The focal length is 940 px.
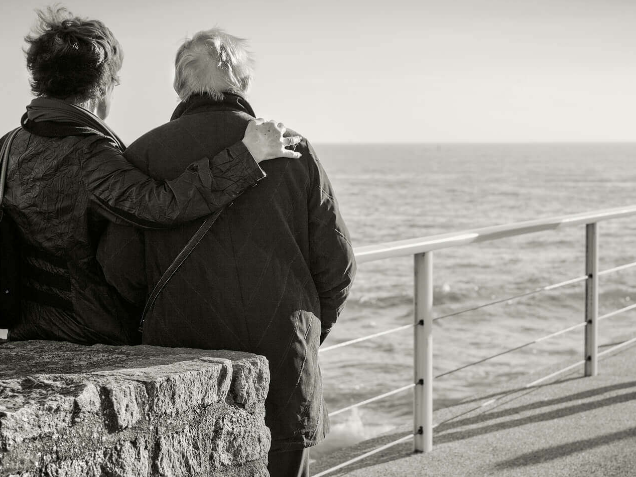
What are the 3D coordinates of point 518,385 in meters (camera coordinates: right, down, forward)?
(1.17, 0.86, 5.47)

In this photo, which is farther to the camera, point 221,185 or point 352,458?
point 352,458

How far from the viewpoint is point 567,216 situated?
17.6ft

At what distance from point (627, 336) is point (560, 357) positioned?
18.9 feet

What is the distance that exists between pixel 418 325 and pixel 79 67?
222cm

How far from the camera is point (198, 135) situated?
2.43 m

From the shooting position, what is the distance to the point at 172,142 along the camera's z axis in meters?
2.43

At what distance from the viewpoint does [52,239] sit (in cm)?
248

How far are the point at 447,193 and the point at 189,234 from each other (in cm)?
5731

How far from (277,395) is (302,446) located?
0.51ft

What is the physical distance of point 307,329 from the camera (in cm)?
245

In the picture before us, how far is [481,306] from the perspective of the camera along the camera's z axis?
5.09 metres

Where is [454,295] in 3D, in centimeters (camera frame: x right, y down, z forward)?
(302, 127, 2077)

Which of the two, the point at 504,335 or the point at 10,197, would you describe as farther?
the point at 504,335

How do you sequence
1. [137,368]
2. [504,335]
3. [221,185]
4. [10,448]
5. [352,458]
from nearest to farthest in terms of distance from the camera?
[10,448]
[137,368]
[221,185]
[352,458]
[504,335]

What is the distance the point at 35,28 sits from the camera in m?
2.50

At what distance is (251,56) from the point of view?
2.54 m

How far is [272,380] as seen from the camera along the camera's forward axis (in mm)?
2403

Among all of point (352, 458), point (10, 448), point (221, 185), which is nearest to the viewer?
point (10, 448)

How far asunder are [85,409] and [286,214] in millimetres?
829

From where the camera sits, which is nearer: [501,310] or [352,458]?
[352,458]

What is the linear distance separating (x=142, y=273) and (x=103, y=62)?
567mm

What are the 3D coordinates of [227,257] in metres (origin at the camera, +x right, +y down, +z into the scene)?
(-0.23, 0.05, 2.40)
